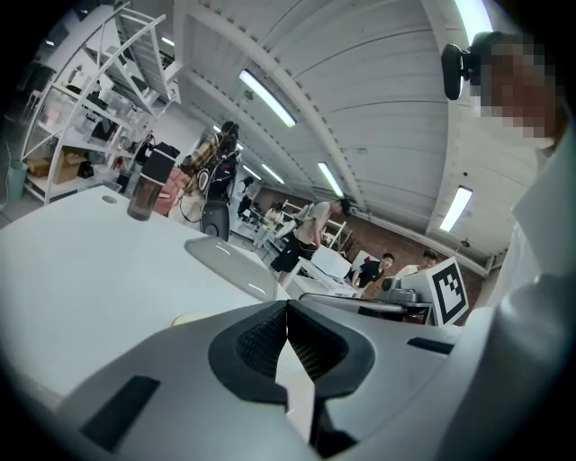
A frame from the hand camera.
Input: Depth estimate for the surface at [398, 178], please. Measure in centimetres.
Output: 213.7 cm.
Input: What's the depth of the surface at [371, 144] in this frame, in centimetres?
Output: 188.7 cm.
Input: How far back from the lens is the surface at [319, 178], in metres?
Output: 4.320 m.
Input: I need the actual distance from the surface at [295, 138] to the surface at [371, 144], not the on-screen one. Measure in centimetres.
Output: 182.4 cm.
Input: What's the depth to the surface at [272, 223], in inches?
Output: 137.4 in.
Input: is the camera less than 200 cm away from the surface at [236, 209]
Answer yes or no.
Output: No.
